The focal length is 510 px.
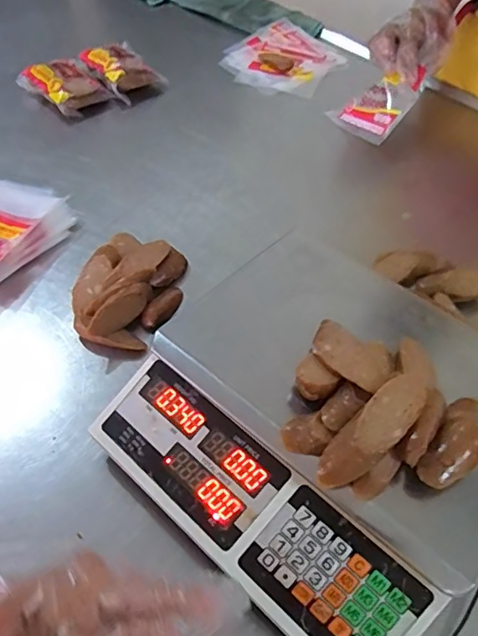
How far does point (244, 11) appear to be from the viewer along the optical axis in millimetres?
1219

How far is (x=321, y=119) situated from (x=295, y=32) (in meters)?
0.303

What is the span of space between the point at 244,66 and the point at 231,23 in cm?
16.6

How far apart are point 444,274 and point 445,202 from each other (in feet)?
0.736

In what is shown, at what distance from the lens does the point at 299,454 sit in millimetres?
426

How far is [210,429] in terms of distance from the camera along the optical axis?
45.8 cm

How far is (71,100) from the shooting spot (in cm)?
90.7

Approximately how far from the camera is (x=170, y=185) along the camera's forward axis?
823mm

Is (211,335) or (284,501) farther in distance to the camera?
(211,335)

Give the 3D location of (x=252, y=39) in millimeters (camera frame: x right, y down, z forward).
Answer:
(20, -578, 1142)

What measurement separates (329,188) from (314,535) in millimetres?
679

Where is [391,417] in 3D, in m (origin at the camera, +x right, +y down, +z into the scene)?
(0.112, 0.076, 0.386)

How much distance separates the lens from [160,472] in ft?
1.470

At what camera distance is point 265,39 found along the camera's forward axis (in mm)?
1147

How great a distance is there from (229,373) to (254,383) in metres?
0.025

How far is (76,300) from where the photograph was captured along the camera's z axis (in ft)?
2.031

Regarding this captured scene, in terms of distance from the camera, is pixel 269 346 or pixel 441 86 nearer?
pixel 269 346

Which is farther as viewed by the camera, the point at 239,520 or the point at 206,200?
the point at 206,200

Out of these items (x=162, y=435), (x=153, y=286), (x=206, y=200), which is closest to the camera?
(x=162, y=435)

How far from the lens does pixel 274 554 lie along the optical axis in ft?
1.324

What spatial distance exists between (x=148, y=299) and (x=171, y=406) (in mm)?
187

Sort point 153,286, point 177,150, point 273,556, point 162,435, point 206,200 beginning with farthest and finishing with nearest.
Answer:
point 177,150 → point 206,200 → point 153,286 → point 162,435 → point 273,556

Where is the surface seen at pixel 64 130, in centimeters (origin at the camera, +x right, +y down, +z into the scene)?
(-31.2, -32.7, 91.1)
